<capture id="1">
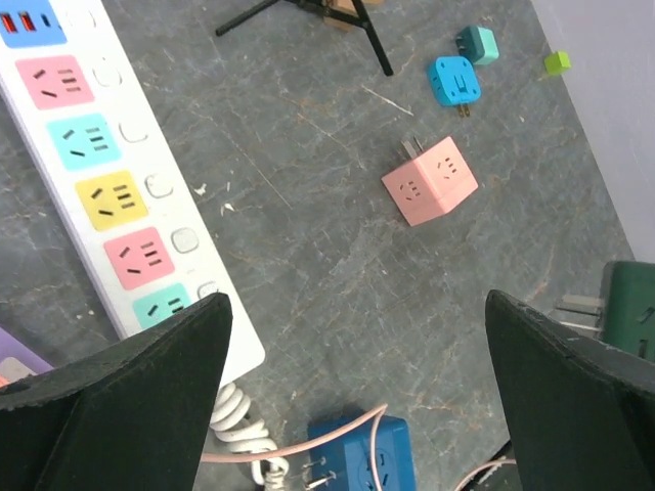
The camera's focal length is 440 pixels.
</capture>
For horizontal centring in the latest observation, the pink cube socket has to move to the left.
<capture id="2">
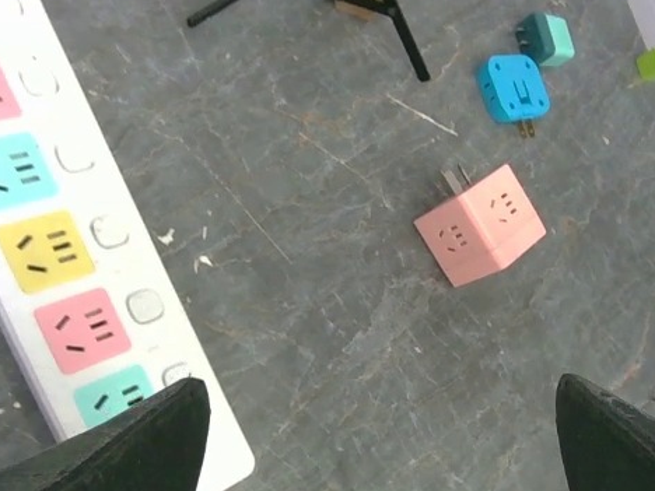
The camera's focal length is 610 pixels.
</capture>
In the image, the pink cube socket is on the right.
